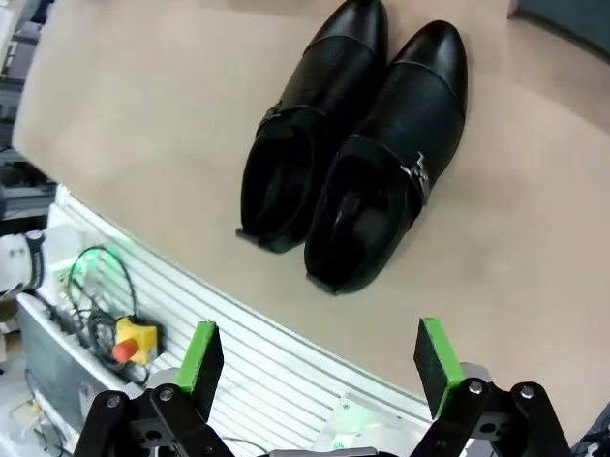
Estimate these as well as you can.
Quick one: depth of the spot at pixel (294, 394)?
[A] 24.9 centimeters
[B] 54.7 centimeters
B
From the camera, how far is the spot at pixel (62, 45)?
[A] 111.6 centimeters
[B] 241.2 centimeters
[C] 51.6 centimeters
C
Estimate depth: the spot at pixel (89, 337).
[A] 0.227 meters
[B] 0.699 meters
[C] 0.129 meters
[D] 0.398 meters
B
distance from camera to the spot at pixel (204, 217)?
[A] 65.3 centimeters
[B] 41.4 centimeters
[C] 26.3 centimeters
B
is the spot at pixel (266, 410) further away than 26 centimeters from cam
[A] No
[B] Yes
B
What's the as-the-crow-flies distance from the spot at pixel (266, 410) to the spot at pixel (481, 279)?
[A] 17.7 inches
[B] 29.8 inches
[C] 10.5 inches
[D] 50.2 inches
A
